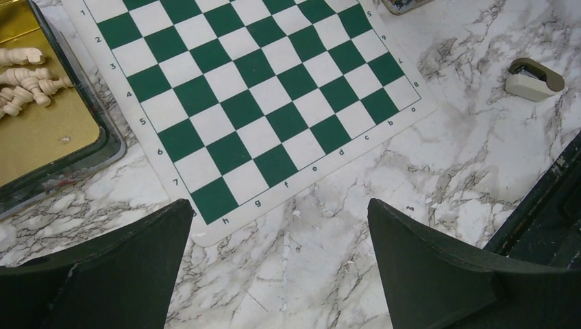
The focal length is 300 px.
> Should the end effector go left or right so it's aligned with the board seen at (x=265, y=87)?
Left.
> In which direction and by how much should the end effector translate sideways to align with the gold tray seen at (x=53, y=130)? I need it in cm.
Left: 23.3 cm.
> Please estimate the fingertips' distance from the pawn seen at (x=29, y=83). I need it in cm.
30.5 cm.
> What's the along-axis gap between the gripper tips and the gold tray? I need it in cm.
14.0 cm.
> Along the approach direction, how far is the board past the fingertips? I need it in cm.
21.2 cm.
